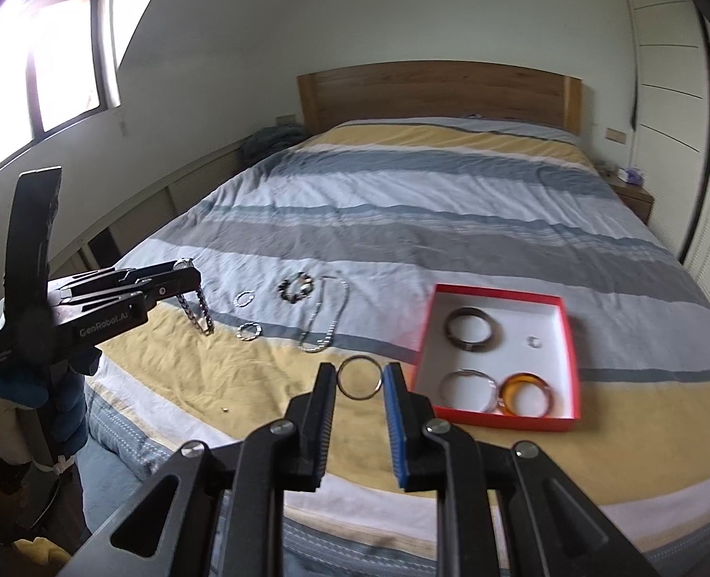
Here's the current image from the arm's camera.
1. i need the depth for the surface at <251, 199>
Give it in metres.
0.958
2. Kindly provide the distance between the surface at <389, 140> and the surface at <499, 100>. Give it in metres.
0.793
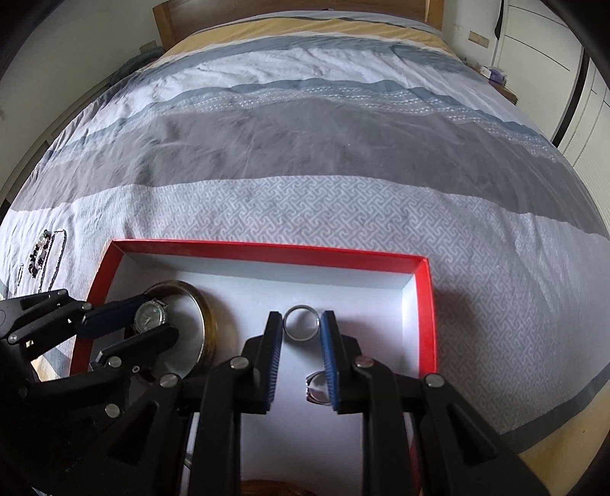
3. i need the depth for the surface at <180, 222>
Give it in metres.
0.165
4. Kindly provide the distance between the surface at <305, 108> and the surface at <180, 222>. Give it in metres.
0.193
